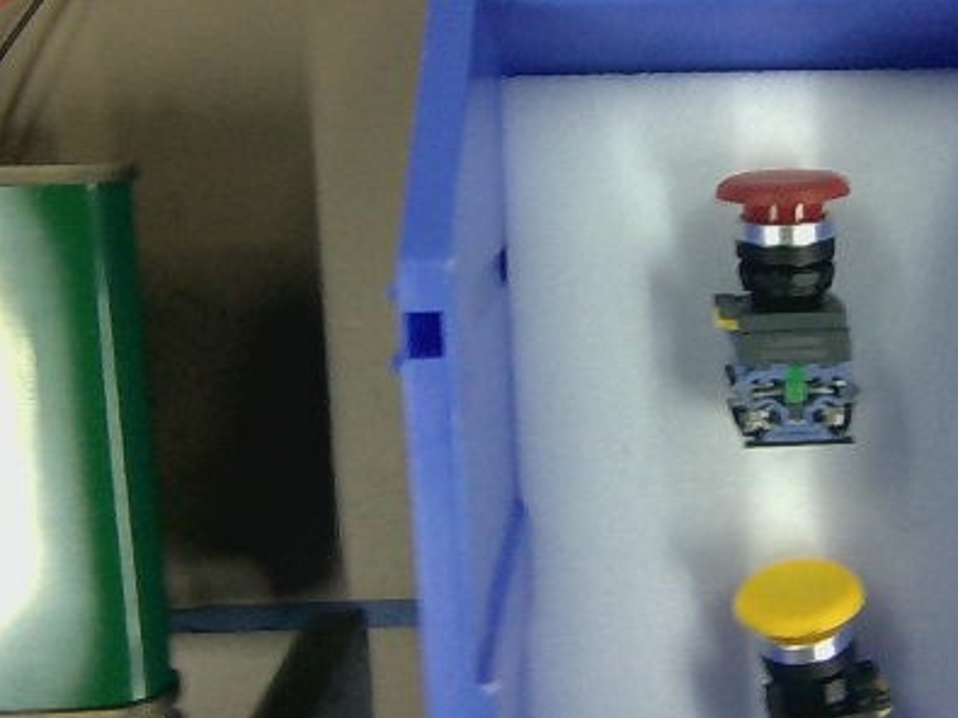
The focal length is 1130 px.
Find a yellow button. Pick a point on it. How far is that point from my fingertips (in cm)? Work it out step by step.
Where the fingertips would meet: pixel (706, 631), depth ~ 16.0 cm
Yellow button: pixel (794, 602), depth ~ 33.6 cm
Ahead = object depth - fingertip depth = 33.6 - 16.0 = 17.6 cm
Right of the fingertips ~ 3.9 cm
Down from the fingertips ~ 5.5 cm
Straight-line distance = sqrt(ahead**2 + right**2 + down**2) = sqrt(17.6**2 + 3.9**2 + 5.5**2) = 18.8 cm
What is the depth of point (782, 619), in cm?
33.0
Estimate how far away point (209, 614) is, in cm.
39.1
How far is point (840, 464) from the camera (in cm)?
35.6
